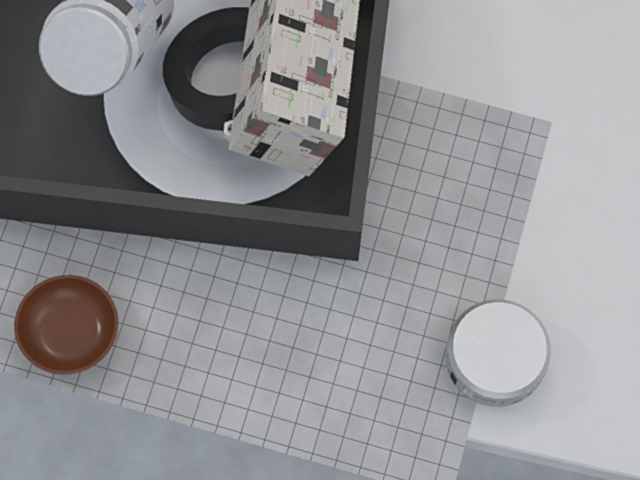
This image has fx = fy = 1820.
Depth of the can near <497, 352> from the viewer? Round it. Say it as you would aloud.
One hundred forty-nine centimetres.
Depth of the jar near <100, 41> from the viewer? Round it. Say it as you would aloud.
One hundred forty-three centimetres.
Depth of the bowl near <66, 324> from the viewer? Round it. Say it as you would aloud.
One hundred fifty-two centimetres.
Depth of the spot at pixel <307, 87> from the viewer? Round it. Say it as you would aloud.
One hundred forty-five centimetres.
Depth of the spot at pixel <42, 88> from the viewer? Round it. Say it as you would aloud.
One hundred fifty-nine centimetres.
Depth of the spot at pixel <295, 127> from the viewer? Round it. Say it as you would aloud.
One hundred forty-three centimetres.
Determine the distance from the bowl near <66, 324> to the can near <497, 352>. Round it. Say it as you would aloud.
Thirty-six centimetres.
